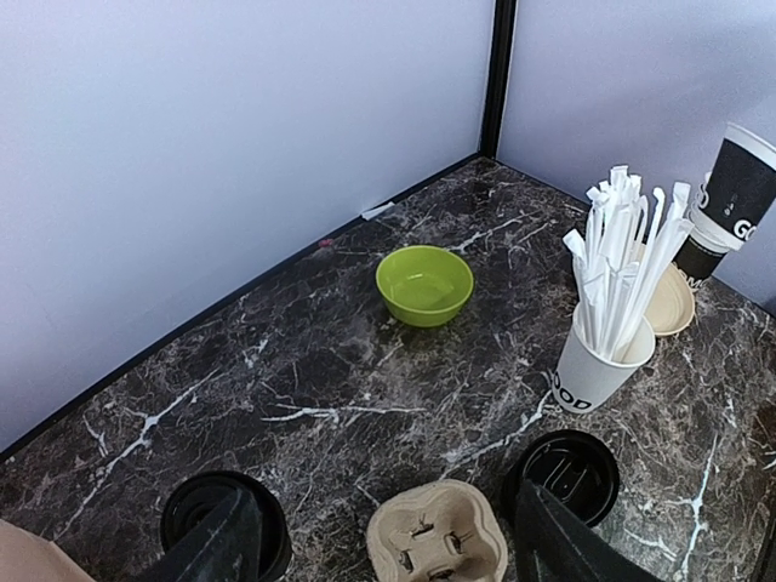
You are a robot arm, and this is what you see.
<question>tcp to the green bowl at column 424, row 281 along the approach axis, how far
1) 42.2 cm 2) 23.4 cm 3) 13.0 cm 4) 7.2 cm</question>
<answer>1</answer>
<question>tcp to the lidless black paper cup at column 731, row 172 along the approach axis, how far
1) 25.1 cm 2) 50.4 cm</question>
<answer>1</answer>
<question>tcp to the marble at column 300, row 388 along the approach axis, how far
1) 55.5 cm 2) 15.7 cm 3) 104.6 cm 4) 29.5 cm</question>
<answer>4</answer>
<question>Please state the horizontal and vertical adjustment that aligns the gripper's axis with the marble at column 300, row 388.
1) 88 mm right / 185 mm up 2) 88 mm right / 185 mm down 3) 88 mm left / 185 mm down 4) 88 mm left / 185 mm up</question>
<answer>3</answer>
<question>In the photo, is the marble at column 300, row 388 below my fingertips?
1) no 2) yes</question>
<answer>1</answer>
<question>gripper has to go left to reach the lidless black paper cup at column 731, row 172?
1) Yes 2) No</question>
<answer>2</answer>
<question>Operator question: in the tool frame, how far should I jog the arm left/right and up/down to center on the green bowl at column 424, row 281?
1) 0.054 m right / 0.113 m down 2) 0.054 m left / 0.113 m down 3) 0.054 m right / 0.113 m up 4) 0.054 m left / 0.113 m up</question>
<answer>1</answer>
